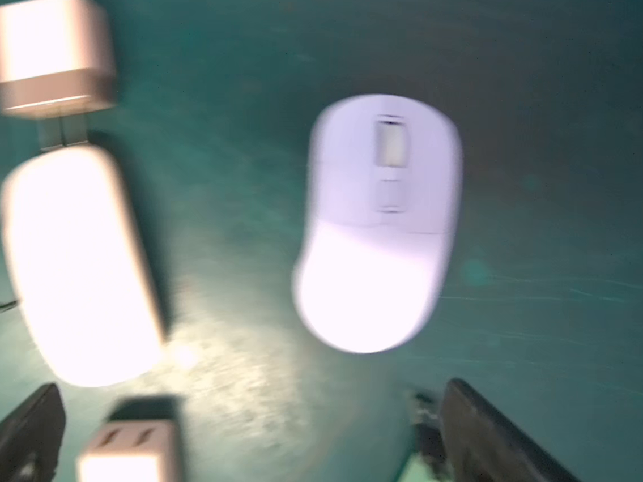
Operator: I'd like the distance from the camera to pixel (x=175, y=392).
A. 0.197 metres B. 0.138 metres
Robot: A.
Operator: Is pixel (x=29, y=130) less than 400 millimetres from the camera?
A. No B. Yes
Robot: B.
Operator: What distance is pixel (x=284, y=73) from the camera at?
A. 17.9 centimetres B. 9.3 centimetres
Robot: A.
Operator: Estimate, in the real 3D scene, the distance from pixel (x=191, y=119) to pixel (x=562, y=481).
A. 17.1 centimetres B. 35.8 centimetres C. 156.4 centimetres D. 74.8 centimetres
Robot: A.
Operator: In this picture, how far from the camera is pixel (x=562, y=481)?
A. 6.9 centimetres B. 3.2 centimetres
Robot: A.
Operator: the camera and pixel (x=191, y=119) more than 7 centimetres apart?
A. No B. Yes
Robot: B.
